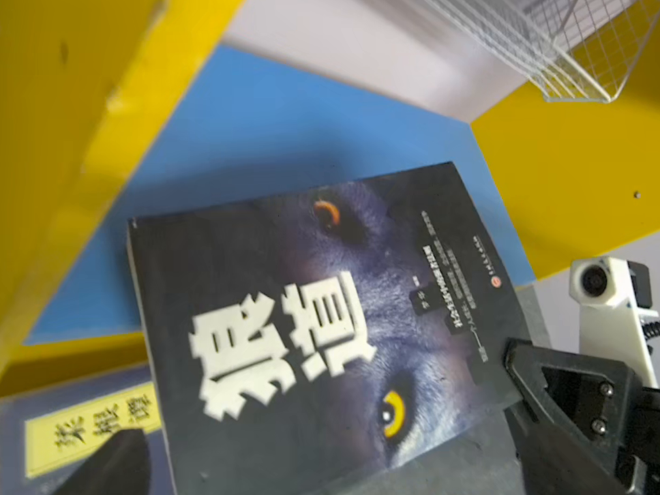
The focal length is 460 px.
Query: Which direction, right or left, would a camera pan that heads away from the yellow label near column 67, row 434?
A. left
B. right
Result: B
Query: Turn this picture through a half turn: is the yellow label near column 67, row 434 then on the right or left of it?
A. right
B. left
Result: A
